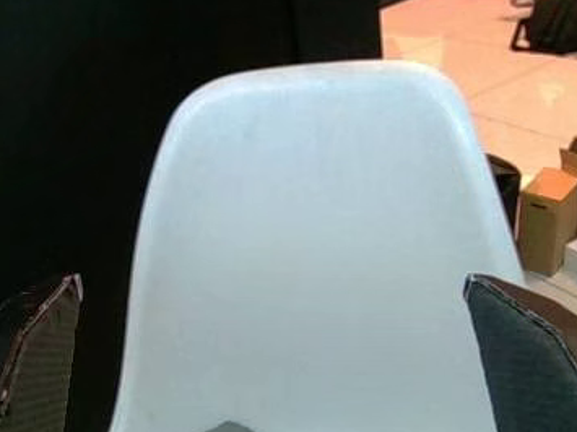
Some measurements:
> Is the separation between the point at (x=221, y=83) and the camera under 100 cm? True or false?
True
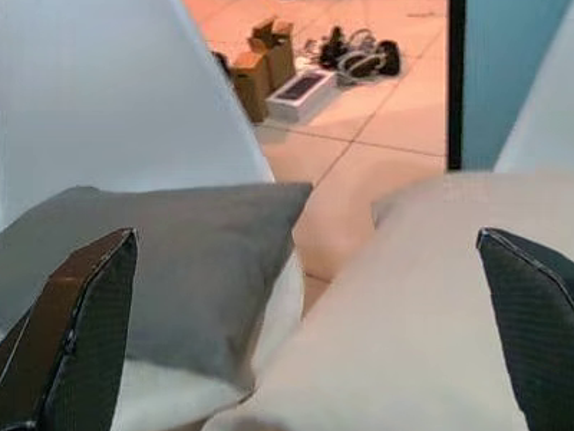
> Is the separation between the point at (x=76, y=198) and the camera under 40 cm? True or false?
False
